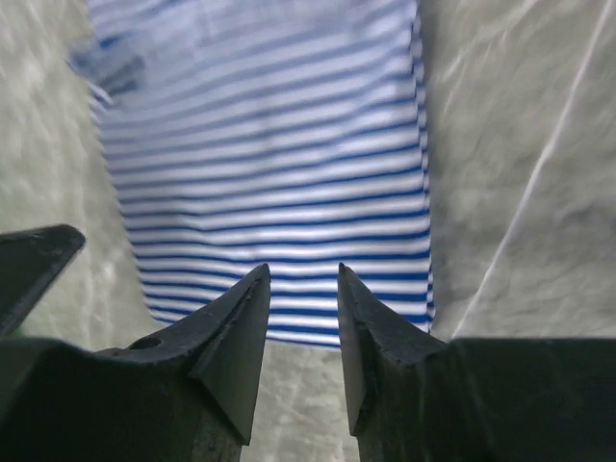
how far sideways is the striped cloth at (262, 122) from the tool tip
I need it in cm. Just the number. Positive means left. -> +2.5
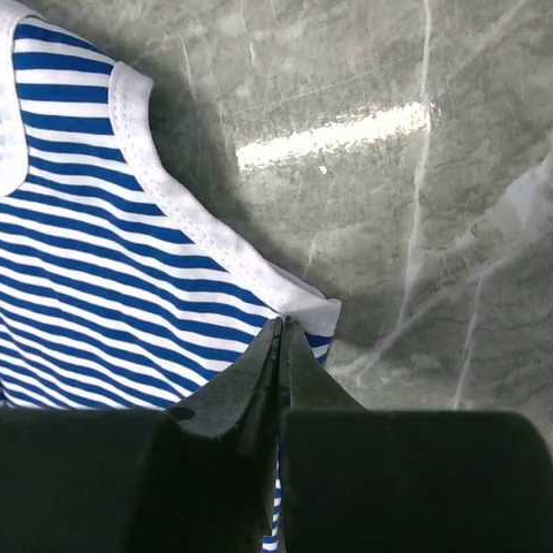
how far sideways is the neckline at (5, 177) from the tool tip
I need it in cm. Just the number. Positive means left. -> +12.3
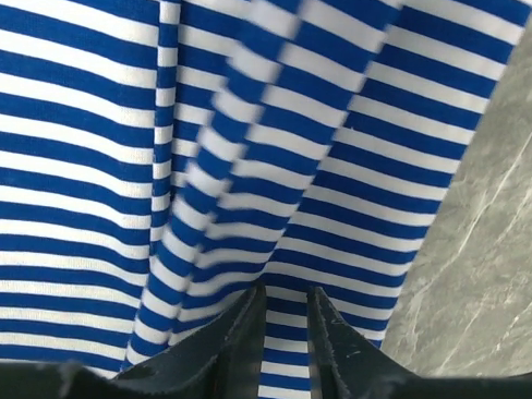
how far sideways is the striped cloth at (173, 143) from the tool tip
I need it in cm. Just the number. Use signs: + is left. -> +3.1
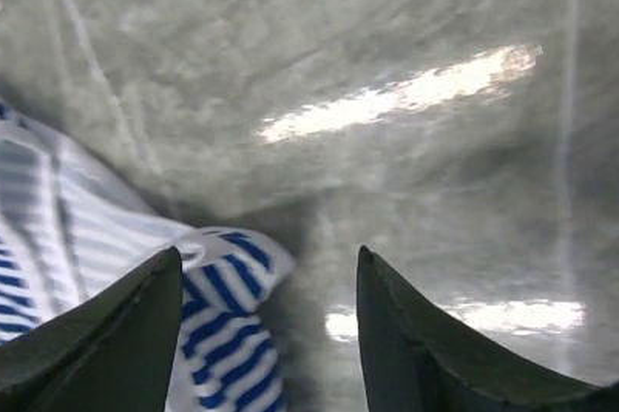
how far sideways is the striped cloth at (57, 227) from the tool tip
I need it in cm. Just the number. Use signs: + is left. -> +10.2
